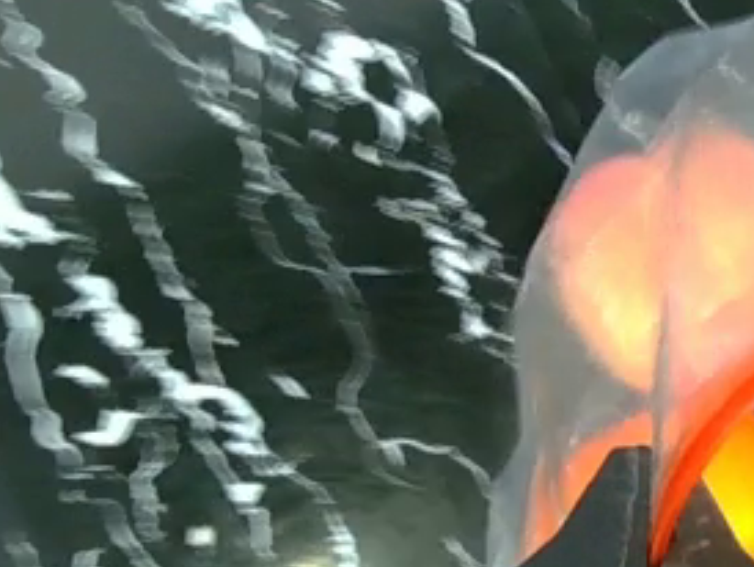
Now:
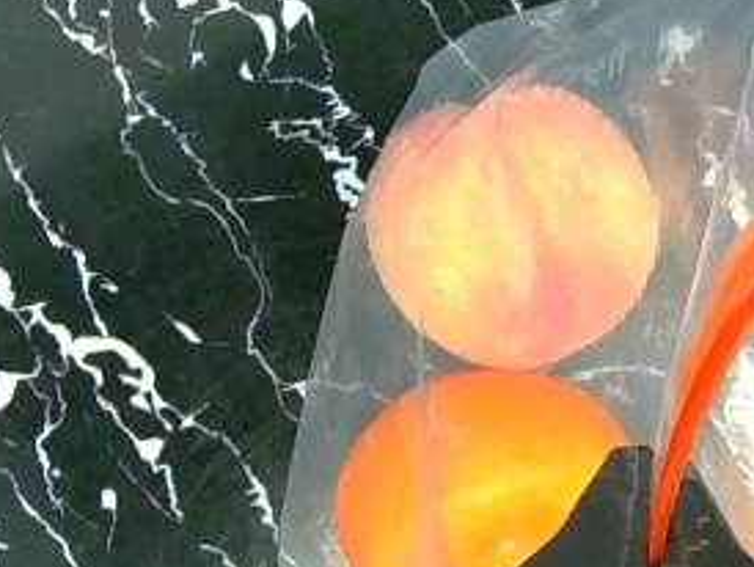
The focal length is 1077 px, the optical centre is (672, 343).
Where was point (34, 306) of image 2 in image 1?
[158, 352]
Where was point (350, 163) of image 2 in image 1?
[458, 246]
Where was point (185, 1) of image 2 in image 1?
[325, 89]
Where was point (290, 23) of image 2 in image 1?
[418, 118]
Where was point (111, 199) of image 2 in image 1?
[235, 260]
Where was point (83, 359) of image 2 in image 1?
[198, 404]
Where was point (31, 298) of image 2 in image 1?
[157, 345]
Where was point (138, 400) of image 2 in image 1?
[243, 446]
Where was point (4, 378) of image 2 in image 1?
[116, 416]
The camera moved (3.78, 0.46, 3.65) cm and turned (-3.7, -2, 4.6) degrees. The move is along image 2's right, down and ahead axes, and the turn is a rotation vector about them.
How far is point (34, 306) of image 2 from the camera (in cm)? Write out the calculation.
In image 1: (158, 352)
Lens distortion: too large to triangulate
Depth ~ 34.0 cm
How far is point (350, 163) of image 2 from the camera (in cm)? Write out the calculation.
In image 1: (458, 246)
Lens distortion: small
Without the rotation = (458, 246) rotated by (3.7, 2, -4.6) degrees = (485, 192)
Shift in x = 485 - 350 = 135 px
Pixels from centre = 485 - 672 = -187 px
Depth = (focal length * move right - pixels from centre * move ahead) / shift = (1077 * 3.78 - (-187) * 3.65) / 135 = (4071.06 - (-682.55)) / 135 = 4753.61 / 135 = 35.2 cm
